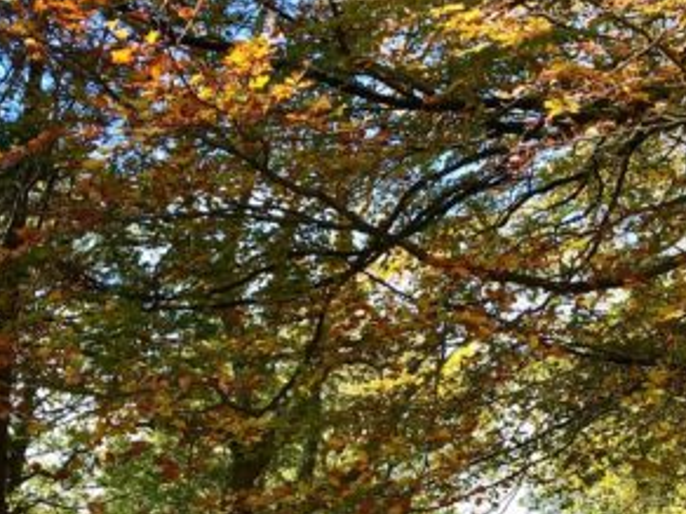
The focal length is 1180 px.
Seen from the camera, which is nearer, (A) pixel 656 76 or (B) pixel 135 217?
(A) pixel 656 76

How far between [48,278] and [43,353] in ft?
1.59

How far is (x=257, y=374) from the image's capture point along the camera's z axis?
832 centimetres

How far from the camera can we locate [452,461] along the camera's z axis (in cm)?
744

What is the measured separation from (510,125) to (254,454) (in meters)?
3.98

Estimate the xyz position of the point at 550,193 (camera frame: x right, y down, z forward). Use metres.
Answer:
(1.66, -0.51, 9.33)

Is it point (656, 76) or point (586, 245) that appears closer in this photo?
point (656, 76)

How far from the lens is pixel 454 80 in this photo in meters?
6.98

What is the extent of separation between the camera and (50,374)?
8.67 meters

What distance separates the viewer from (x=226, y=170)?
23.3 ft

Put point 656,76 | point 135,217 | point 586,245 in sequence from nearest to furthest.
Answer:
point 656,76, point 135,217, point 586,245

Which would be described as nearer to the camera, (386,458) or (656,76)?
(656,76)

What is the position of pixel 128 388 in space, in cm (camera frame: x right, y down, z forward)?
(-135, 84, 768)

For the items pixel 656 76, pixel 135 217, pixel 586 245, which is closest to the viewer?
pixel 656 76

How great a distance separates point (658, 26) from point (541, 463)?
3.32 metres

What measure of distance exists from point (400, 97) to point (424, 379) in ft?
6.32

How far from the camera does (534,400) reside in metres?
7.95

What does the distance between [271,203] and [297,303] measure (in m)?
0.82

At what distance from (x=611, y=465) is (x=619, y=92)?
3.45 meters

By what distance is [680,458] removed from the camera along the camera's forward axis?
9490 mm

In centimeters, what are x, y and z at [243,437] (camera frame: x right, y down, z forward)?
(-68, 124, 819)

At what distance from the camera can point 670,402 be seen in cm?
779

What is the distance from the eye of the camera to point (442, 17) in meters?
6.70
